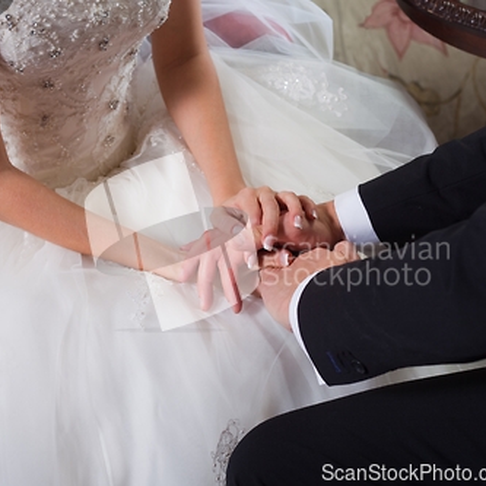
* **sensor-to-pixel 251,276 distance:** 48.8 in
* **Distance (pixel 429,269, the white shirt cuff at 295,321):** 6.7 in
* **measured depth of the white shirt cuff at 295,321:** 43.8 in
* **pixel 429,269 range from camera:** 39.7 in
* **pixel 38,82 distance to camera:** 50.7 in
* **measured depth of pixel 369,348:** 41.2 in
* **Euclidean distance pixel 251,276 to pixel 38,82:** 13.6 in
